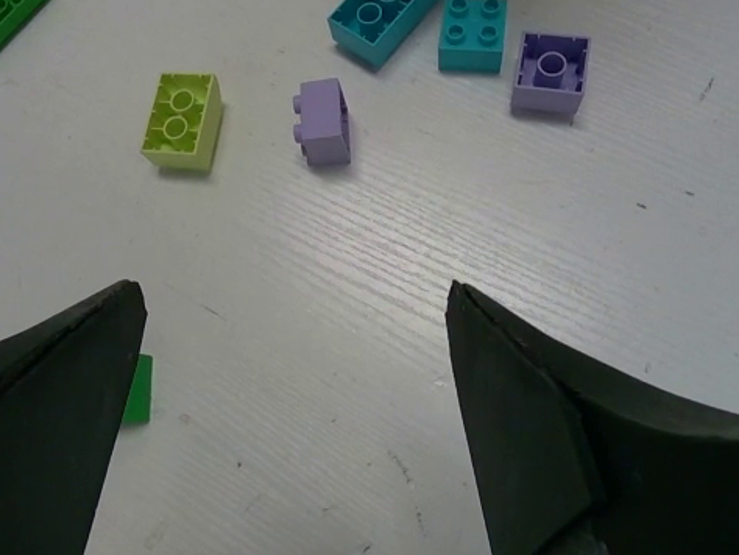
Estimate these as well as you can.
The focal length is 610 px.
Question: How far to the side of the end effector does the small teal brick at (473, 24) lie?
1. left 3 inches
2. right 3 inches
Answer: 2

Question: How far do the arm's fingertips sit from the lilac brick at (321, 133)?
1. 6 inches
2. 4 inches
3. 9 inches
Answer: 1

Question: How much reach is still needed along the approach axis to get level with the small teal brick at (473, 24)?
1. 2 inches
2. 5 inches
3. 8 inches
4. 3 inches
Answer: 3

